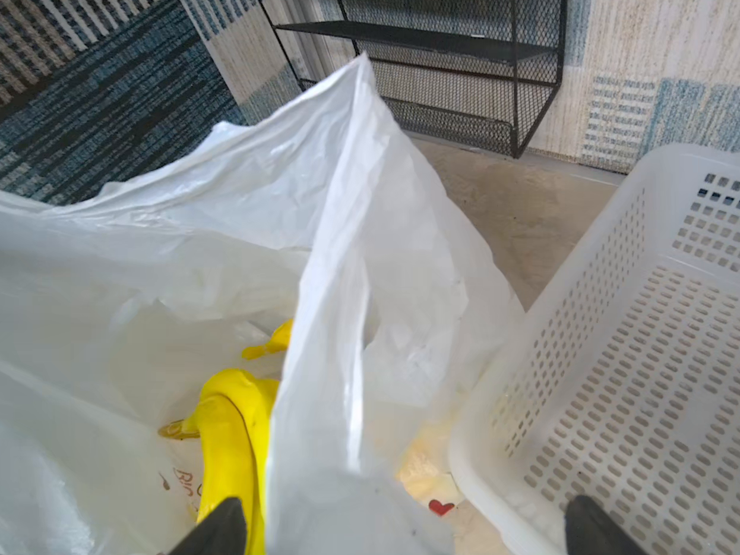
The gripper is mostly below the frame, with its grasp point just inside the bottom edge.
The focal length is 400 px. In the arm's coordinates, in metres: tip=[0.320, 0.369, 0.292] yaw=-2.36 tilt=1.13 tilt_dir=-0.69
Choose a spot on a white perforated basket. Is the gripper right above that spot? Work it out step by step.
White perforated basket: pixel (705, 407)
Spot straight below the gripper: (427, 544)
Offset right in the picture ≈ 0.208 m
Offset up in the picture ≈ 0.126 m
Picture right, in the arm's axes = (cos(yaw), sin(yaw)) = (cos(-2.36), sin(-2.36)) = (-0.710, -0.704)
Picture up, in the arm's axes = (-sin(yaw), cos(yaw)) = (0.704, -0.710)
Move = offset right × picture right + offset up × picture up = 0.208 × (-0.710, -0.704) + 0.126 × (0.704, -0.710) = (-0.059, -0.236) m
Goal = tip + move = (0.320, 0.369) + (-0.059, -0.236) = (0.261, 0.133) m
Length of the move = √((-0.059)² + (-0.236)²) = 0.243 m
Lined up (within 0.02 m)? 0.243 ≥ 0.02, so no
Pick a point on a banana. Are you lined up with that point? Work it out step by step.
Banana: pixel (230, 438)
Spot straight below the gripper: (427, 544)
Offset right in the picture ≈ -0.165 m
Offset up in the picture ≈ 0.084 m
Picture right, in the arm's axes = (cos(yaw), sin(yaw)) = (cos(-2.36), sin(-2.36)) = (-0.710, -0.704)
Picture up, in the arm's axes = (-sin(yaw), cos(yaw)) = (0.704, -0.710)
Move = offset right × picture right + offset up × picture up = -0.165 × (-0.710, -0.704) + 0.084 × (0.704, -0.710) = (0.176, 0.057) m
Goal = tip + move = (0.320, 0.369) + (0.176, 0.057) = (0.496, 0.426) m
Length of the move = √(0.176² + 0.057²) = 0.185 m
Lined up (within 0.02 m)? 0.185 ≥ 0.02, so no
